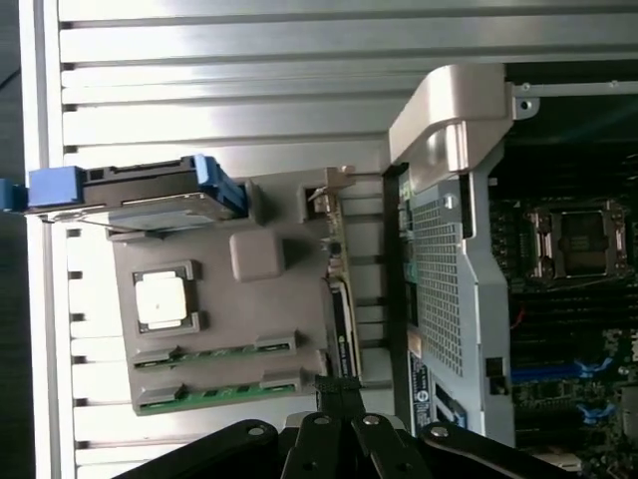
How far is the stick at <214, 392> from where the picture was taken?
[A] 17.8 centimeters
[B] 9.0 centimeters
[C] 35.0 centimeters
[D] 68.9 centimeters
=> C
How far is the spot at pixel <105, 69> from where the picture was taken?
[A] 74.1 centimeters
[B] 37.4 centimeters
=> B
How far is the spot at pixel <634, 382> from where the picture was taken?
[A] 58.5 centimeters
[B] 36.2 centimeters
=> B
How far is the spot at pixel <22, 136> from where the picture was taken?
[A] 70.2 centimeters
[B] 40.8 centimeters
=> B
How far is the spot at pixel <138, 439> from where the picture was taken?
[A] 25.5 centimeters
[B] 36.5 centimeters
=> B
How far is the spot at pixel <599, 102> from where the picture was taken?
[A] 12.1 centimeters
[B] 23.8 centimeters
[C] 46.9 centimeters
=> B
